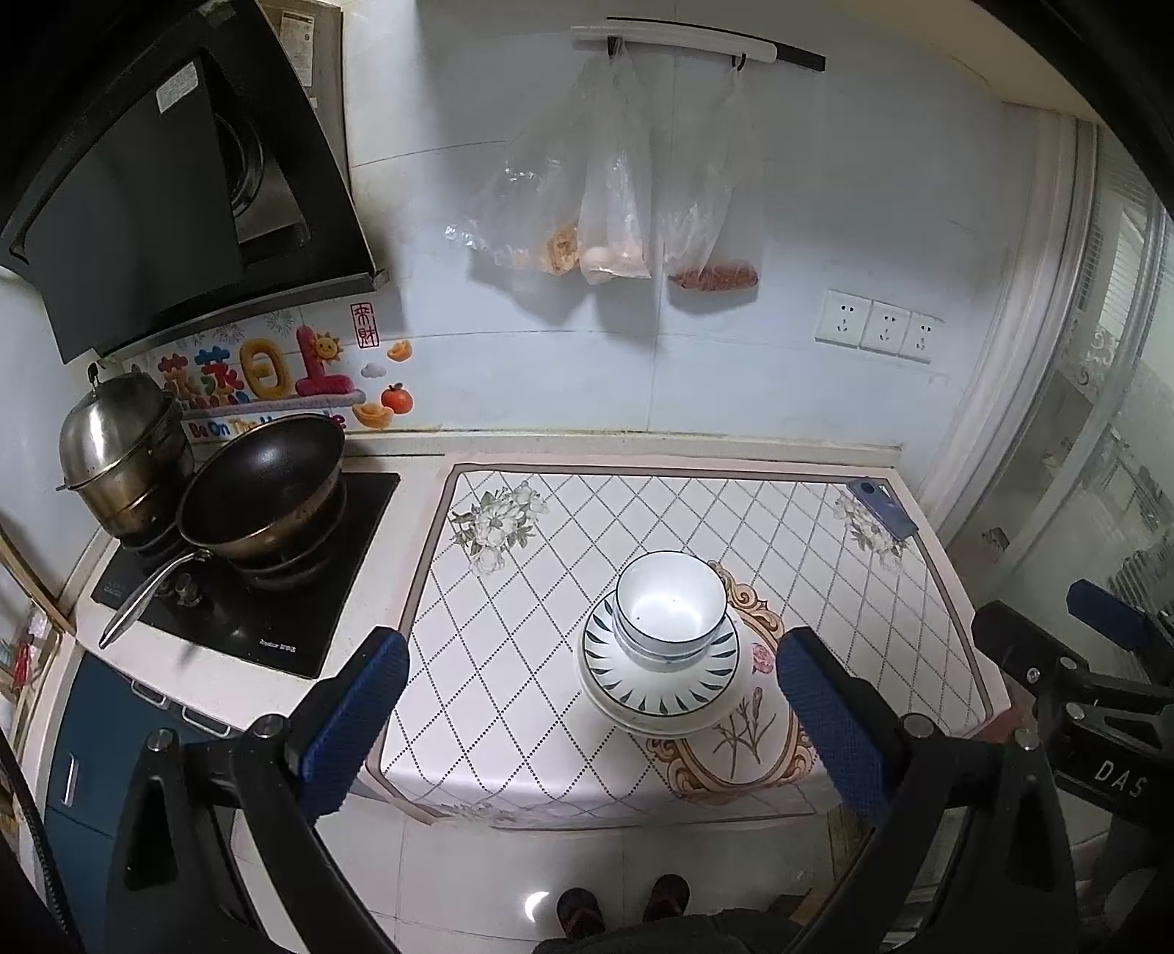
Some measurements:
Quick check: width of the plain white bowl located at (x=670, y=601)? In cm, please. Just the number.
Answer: 11.2
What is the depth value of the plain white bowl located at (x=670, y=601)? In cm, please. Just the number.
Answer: 47.5
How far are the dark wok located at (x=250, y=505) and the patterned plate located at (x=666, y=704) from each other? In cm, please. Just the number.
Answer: 70.1
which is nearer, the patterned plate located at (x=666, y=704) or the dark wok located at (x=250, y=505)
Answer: patterned plate
